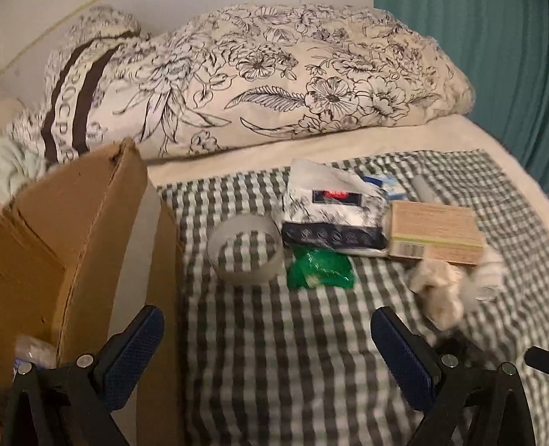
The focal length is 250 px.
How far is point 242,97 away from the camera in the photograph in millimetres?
371

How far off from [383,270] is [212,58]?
432 millimetres

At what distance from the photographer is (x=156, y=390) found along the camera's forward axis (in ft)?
0.411

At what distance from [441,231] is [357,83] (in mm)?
327

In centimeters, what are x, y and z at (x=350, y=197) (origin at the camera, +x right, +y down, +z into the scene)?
(7.8, -2.7, 25.0)

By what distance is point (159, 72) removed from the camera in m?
0.345

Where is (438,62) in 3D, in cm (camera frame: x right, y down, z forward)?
(43.0, -42.6, 44.7)

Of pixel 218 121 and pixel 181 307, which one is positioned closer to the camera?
pixel 181 307

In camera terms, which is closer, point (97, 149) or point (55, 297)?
point (97, 149)

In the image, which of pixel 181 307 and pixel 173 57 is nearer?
pixel 181 307

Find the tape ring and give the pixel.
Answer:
(244, 251)

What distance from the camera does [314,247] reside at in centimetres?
24.6

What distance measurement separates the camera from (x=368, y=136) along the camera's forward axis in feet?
1.448

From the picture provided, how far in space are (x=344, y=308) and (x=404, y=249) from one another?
3.34 inches

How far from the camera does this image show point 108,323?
0.104m

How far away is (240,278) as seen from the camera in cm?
25.0

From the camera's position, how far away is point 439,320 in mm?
181

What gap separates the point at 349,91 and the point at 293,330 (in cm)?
40.3
